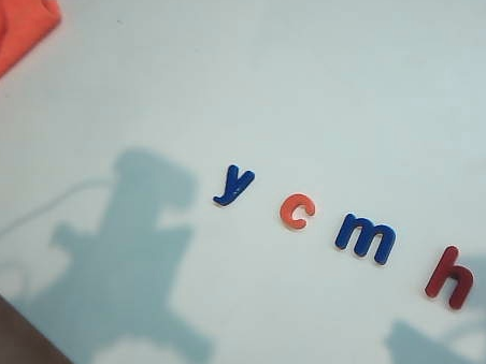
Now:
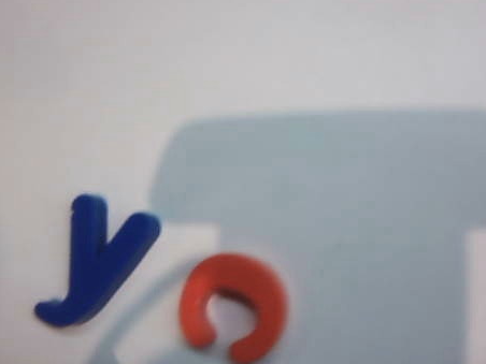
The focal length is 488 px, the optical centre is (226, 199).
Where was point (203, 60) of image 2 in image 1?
[292, 142]
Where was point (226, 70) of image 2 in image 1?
[297, 145]
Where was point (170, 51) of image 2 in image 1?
[283, 138]
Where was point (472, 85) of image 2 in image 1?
[358, 154]
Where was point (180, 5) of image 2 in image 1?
[288, 126]
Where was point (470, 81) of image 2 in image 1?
[358, 153]
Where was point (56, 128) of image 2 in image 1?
[248, 157]
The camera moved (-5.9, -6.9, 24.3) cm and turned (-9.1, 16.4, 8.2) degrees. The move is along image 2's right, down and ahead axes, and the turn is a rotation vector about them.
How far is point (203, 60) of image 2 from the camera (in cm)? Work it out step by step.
Same point in image 1: (292, 142)
Lens distortion: small
With the camera's turn undone = (292, 142) rotated by (9.1, -16.4, -8.2) degrees = (136, 61)
Shift in x = 136 - 203 = -67 px
Pixels from centre = 136 - 226 = -90 px
Depth = (focal length * move right - pixels from centre * move ahead) / shift = (488 * (-5.9) - (-90) * 24.3) / (-67) = (-2879.2 - (-2187)) / (-67) = -692.2 / (-67) = 10.3 cm
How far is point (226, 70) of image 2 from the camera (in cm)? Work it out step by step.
Same point in image 1: (297, 145)
Lens distortion: small
With the camera's turn undone = (297, 145) rotated by (9.1, -16.4, -8.2) degrees = (142, 64)
Shift in x = 142 - 226 = -84 px
Pixels from centre = 142 - 226 = -84 px
Depth = (focal length * move right - pixels from centre * move ahead) / shift = (488 * (-5.9) - (-84) * 24.3) / (-84) = (-2879.2 - (-2041.2)) / (-84) = -838 / (-84) = 10.0 cm
